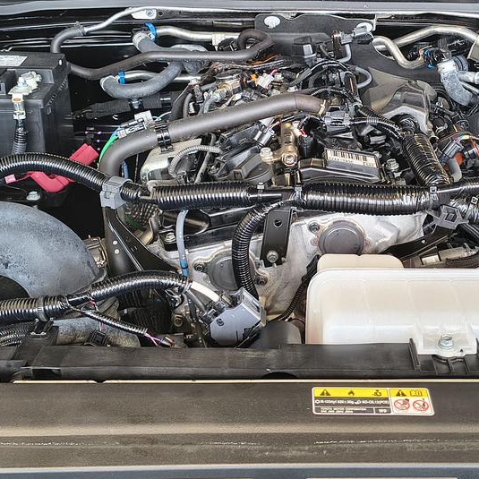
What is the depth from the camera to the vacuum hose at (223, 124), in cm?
106.0
